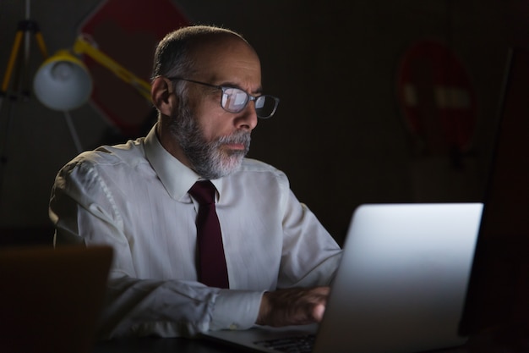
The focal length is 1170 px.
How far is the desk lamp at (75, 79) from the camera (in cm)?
311.9
